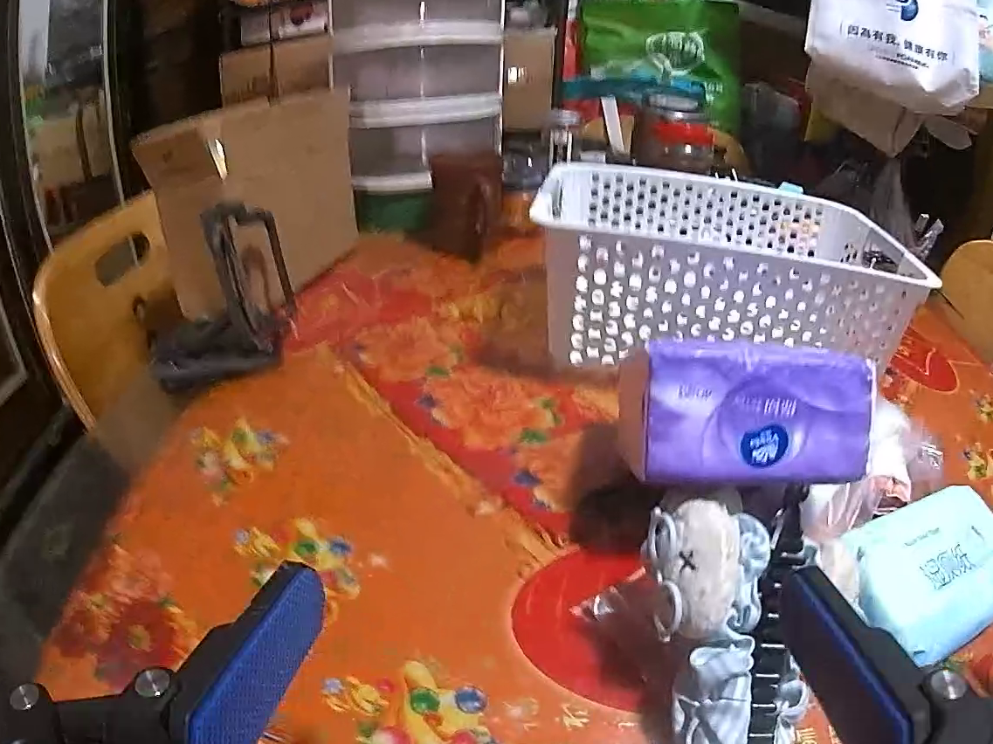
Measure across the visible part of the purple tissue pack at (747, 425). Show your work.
Real size ≈ 6.7 cm
Edges: (747, 341), (747, 485)
Size in pixels = 485 - 341 = 144 px
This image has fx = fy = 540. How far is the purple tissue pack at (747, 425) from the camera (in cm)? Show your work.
Depth = focal length * real size / size in pixels = 540 * 6.7 / 144 = 25.1 cm
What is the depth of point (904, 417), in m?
0.314
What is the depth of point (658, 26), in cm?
95.3
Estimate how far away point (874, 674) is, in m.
0.067
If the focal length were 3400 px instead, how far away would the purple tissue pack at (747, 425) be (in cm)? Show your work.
Depth = focal length * real size / size in pixels = 3400 * 6.7 / 144 = 158.2 cm
